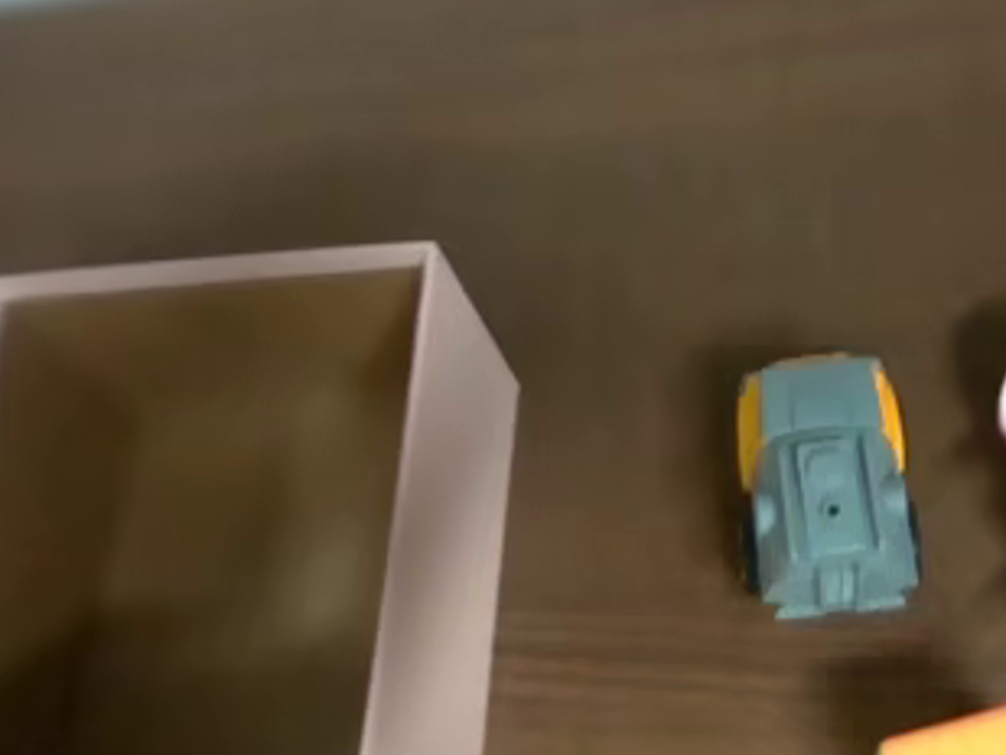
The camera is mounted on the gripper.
Q: Teleop here, how wide is the car so I can set the jaws? No need to be exact.
A: About 5 centimeters, judging by the image.
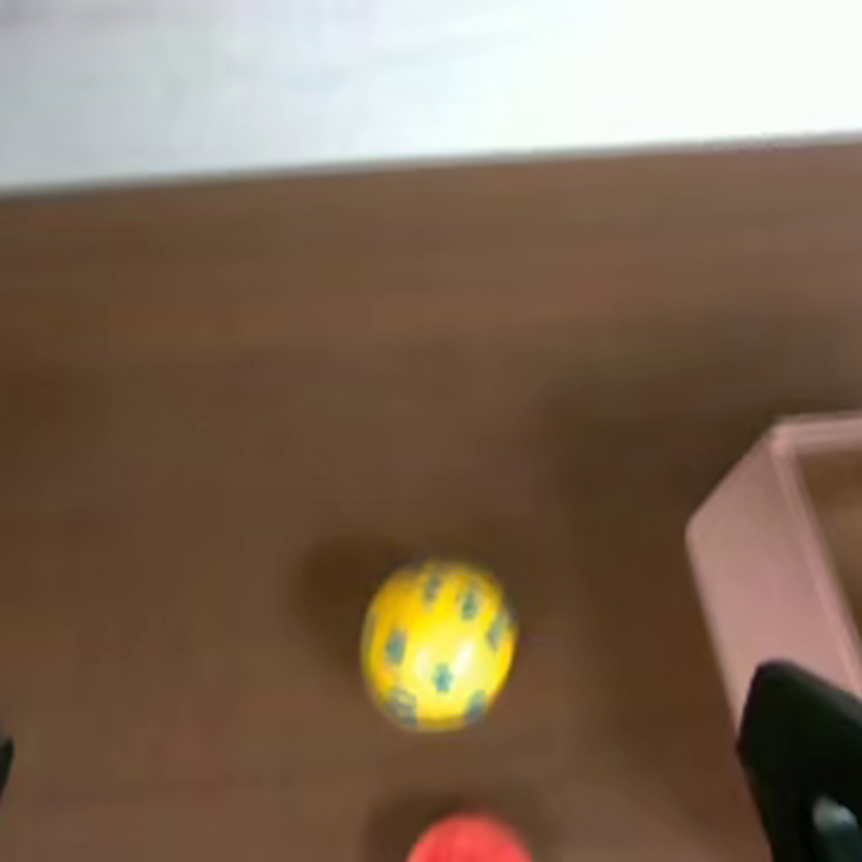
Q: Teleop here, how wide is the ball at (439, 630) so I can set the jaws? No need to be exact.
A: About 6 centimeters, judging by the image.
